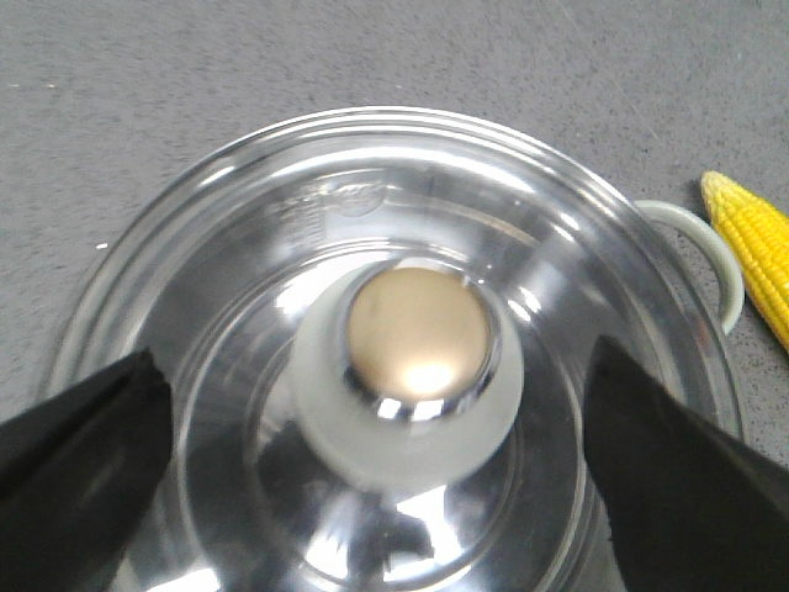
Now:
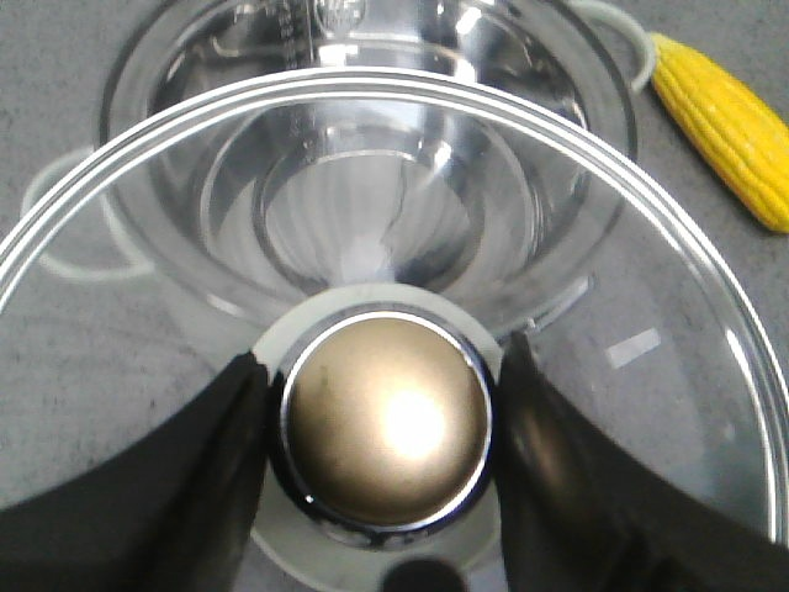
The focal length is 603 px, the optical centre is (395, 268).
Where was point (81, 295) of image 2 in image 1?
hidden
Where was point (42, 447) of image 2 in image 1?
out of view
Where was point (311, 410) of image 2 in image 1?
moved
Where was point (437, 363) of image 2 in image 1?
moved
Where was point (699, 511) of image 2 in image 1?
on the gripper
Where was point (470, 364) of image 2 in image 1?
moved
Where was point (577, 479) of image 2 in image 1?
on the gripper
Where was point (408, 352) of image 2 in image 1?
moved
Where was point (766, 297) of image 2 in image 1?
out of view
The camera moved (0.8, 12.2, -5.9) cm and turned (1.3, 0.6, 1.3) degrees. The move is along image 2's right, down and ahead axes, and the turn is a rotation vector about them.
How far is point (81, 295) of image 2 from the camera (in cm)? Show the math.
In image 1: hidden, so can't triangulate
Depth by eye ≈ 36.5 cm
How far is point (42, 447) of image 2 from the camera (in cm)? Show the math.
In image 1: out of view, so can't triangulate
Depth by eye ≈ 32.3 cm
